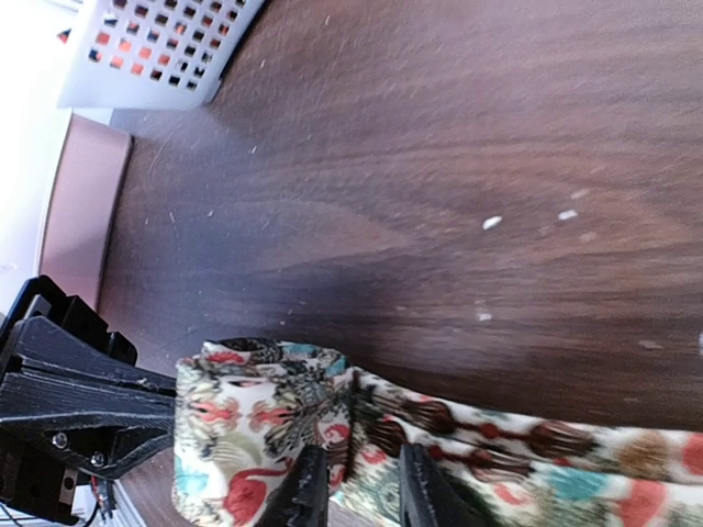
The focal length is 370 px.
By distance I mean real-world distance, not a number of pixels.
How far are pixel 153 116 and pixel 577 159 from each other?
381 mm

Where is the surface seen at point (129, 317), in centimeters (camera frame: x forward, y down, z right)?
(28.8, 5.0, -20.3)

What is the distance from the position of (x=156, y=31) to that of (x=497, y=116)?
0.18 meters

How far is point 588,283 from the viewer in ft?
0.26

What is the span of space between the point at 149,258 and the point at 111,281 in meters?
0.13

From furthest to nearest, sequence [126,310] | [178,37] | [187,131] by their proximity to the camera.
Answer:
1. [126,310]
2. [187,131]
3. [178,37]

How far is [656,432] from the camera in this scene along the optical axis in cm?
6.1

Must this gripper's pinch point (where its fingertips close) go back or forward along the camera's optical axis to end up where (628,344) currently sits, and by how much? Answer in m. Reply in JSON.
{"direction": "back", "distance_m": 0.021}

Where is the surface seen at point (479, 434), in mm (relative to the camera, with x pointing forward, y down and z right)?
(88, 46, 33)

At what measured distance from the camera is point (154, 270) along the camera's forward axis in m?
0.25

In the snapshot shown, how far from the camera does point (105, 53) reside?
0.14m

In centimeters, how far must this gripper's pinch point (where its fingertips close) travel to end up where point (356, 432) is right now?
2.0

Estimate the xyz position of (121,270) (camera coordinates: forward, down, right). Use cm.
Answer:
(32.0, 0.9, -23.3)

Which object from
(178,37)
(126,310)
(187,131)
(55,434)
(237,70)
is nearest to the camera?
(55,434)

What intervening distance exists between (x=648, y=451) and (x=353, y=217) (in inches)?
4.58

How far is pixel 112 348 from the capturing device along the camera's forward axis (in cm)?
15.3

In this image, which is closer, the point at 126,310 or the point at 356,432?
the point at 356,432

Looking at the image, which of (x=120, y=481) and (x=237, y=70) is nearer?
(x=237, y=70)

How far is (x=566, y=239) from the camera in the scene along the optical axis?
8.5cm

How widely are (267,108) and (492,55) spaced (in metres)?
0.12

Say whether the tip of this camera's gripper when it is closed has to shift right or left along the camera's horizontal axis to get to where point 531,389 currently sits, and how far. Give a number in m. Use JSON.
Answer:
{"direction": "right", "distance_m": 0.043}

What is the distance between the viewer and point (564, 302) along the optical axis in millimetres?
83

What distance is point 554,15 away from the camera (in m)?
0.09

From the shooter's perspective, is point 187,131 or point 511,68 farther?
point 187,131

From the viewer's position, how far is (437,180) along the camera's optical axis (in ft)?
0.36

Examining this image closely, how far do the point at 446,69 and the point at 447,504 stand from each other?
125mm

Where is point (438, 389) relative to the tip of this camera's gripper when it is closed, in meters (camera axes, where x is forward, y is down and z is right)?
(0.010, -0.018, 0.022)
